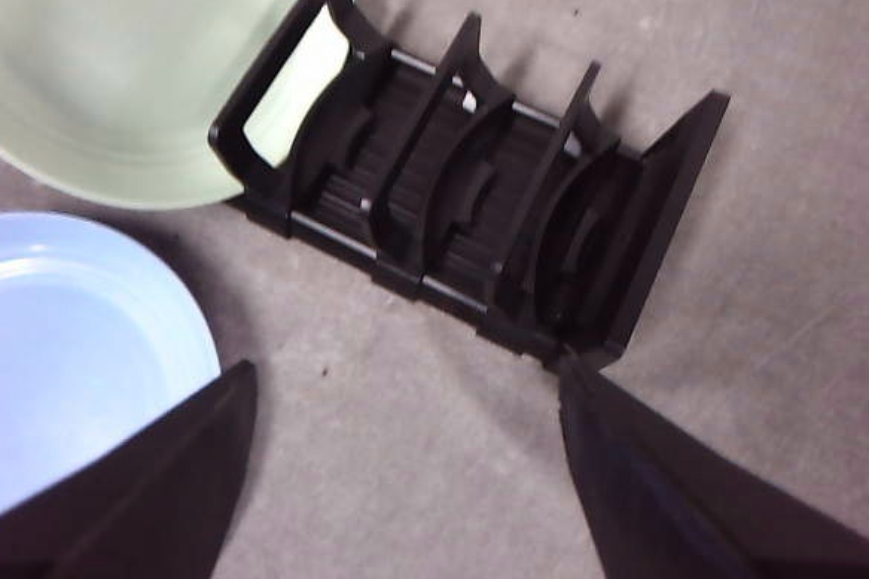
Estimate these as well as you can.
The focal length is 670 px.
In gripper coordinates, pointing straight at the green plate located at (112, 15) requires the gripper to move up.
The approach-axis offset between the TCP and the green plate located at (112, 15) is 19.2 centimeters.
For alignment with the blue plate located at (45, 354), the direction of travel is left.
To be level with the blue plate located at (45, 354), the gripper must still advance 16.4 centimeters.
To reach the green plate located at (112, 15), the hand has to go left.
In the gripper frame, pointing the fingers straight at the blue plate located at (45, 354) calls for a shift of 16.6 centimeters left and 9.9 centimeters down.
